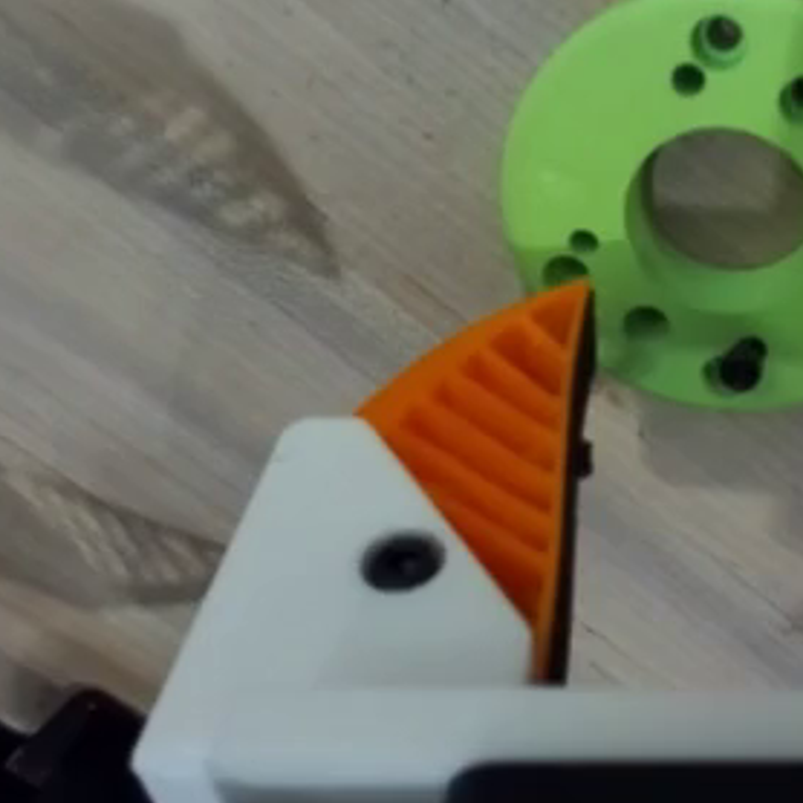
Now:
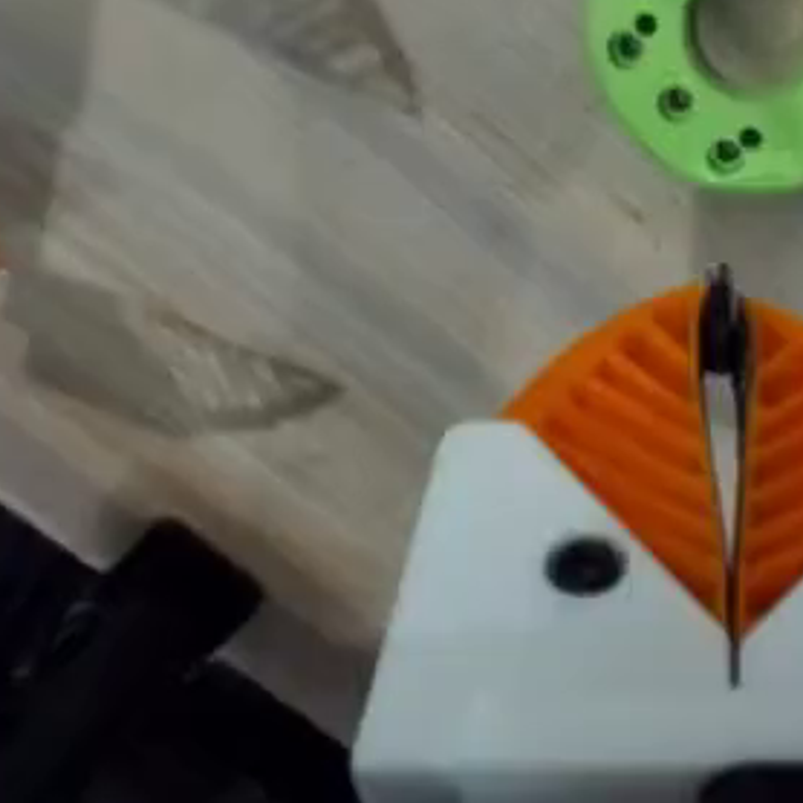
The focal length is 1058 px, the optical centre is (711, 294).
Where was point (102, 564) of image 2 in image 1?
[22, 727]
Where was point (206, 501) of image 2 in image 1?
[130, 675]
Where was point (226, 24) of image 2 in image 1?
[91, 165]
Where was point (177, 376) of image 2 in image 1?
[82, 549]
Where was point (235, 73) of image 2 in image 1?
[108, 223]
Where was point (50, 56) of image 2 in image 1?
out of view
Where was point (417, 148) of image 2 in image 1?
[339, 314]
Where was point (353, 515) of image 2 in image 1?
hidden
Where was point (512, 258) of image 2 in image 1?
hidden
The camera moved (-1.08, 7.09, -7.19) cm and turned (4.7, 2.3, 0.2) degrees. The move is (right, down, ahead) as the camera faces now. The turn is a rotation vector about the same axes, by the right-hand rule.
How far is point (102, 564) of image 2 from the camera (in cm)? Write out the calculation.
Same point in image 1: (22, 727)
Lens distortion: small
With the camera's turn undone = (22, 727) rotated by (-4.7, -2.3, -0.2) degrees = (-67, 849)
Parallax in y = 849 - 564 = 285 px
Pixels from centre = 849 - 294 = 555 px
Depth = (focal length * move down - pixels from centre * move ahead) / parallax = (1058 * 7.09 - 555 * (-7.19)) / 285 = (7501.22 - (-3990.45)) / 285 = 11491.67 / 285 = 40.3 cm
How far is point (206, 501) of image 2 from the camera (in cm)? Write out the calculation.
Same point in image 1: (130, 675)
Lens distortion: small
With the camera's turn undone = (130, 675) rotated by (-4.7, -2.3, -0.2) degrees = (54, 789)
Parallax in y = 789 - 501 = 288 px
Pixels from centre = 789 - 294 = 495 px
Depth = (focal length * move down - pixels from centre * move ahead) / parallax = (1058 * 7.09 - 495 * (-7.19)) / 288 = (7501.22 - (-3559.05)) / 288 = 11060.27 / 288 = 38.4 cm
